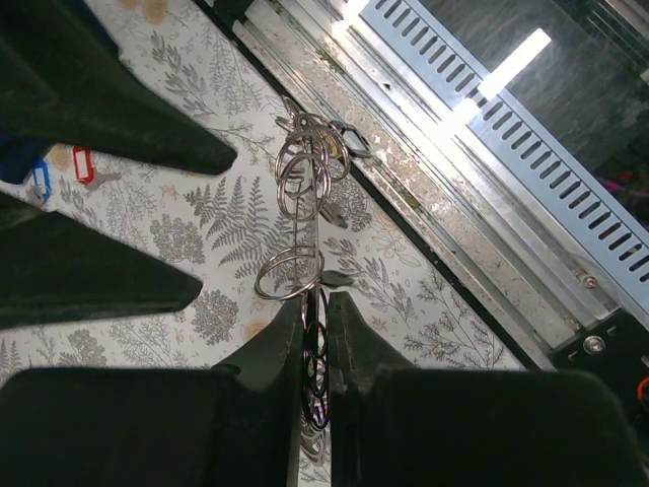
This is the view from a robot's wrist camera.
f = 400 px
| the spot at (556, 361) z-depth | 32.3 centimeters |
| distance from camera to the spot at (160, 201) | 42.1 centimeters |
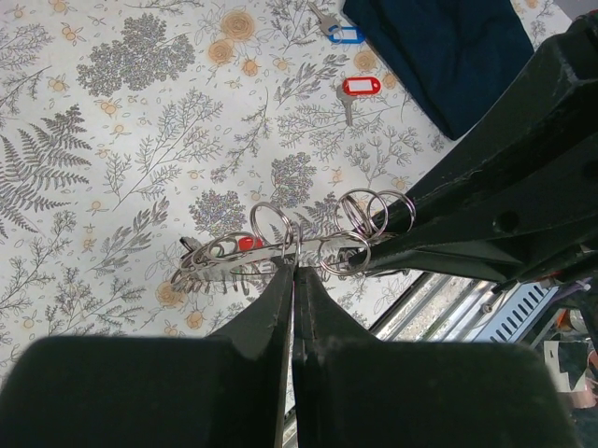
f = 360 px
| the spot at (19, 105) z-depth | 38.4 centimeters |
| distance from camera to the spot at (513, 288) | 44.4 centimeters |
